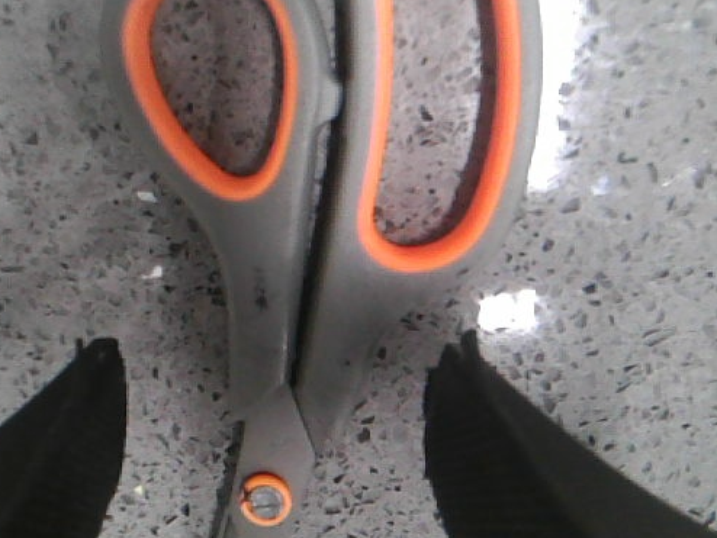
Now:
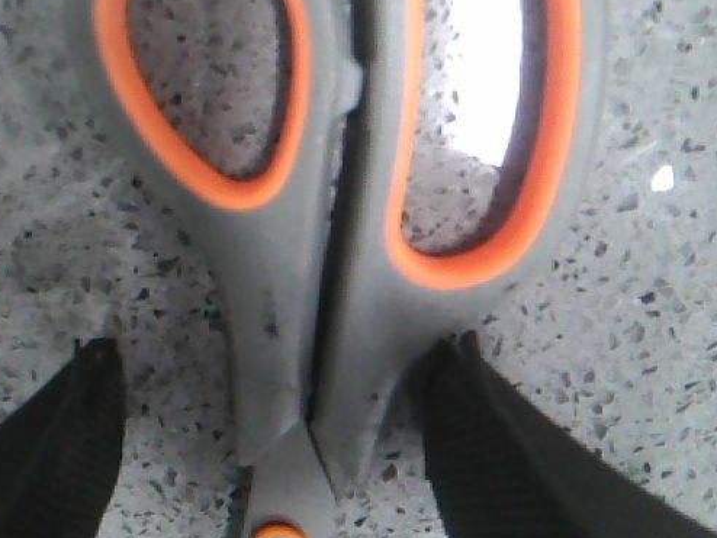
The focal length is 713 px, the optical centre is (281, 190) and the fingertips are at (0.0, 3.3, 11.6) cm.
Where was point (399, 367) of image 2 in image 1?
[370, 340]
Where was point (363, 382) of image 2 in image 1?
[338, 350]
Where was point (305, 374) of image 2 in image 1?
[290, 342]
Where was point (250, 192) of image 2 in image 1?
[248, 186]
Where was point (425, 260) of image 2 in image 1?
[394, 248]
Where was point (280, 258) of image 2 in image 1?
[270, 242]
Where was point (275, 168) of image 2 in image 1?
[268, 167]
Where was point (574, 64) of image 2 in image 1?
[515, 86]
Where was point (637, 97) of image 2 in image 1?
[578, 116]
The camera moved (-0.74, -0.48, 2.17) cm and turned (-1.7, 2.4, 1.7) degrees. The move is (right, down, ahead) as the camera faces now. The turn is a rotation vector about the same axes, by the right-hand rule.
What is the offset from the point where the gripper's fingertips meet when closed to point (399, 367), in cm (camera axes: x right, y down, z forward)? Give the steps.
In image 1: (370, 340)
Lens distortion: small
Corrected for the turn = (370, 340) rotated by (1.7, -2.4, -1.7) degrees = (343, 315)
Parallax in x = 343 - 399 = -56 px
Pixels from centre = 343 - 281 = 62 px
Depth = (focal length * move right - pixels from centre * move ahead) / parallax = (713 * (-0.74) - 62 * 2.17) / (-56) = (-527.62 - 134.54) / (-56) = -662.16 / (-56) = 11.8 cm
Right of the camera = (x - centre x) * depth / focal length = (399 - 281) * 11.8 / 713 = 2.0 cm
Down from the camera = (y - centre y) * depth / focal length = (367 - 190) * 11.8 / 713 = 2.9 cm
From the fingertips = (right, down, depth) - fingertips = (2.0, 2.9, 11.8) - (0.0, 3.3, 11.6) = (2.0, -0.4, 0.2) cm
Would the fingertips close on that exact spot? yes
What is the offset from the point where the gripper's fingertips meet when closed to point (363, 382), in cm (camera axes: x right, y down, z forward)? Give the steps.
In image 1: (338, 350)
Lens distortion: small
Corrected for the turn = (338, 350) rotated by (1.7, -2.4, -1.7) degrees = (312, 326)
Parallax in y = 326 - 382 = -56 px
Pixels from centre = 326 - 190 = 136 px
Depth = (focal length * move down - pixels from centre * move ahead) / parallax = (713 * (-0.48) - 136 * 2.17) / (-56) = (-342.24 - 295.12) / (-56) = -637.36 / (-56) = 11.4 cm
Right of the camera = (x - centre x) * depth / focal length = (363 - 281) * 11.4 / 713 = 1.3 cm
Down from the camera = (y - centre y) * depth / focal length = (382 - 190) * 11.4 / 713 = 3.1 cm
From the fingertips = (right, down, depth) - fingertips = (1.3, 3.1, 11.4) - (0.0, 3.3, 11.6) = (1.3, -0.2, -0.2) cm
Would the fingertips close on that exact spot? yes
